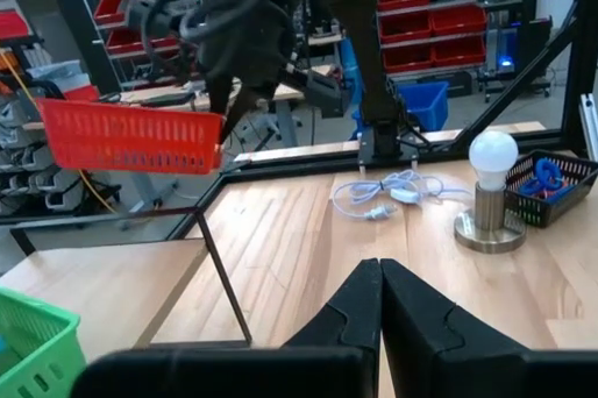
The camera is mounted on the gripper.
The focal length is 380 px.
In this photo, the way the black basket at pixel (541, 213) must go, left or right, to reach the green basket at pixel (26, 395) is left.
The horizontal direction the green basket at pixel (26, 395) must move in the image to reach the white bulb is right.
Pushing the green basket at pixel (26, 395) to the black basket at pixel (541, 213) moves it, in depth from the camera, farther
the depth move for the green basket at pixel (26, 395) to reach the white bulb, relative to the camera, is farther
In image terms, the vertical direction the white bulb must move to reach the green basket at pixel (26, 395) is down.
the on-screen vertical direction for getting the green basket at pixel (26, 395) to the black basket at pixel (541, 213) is up
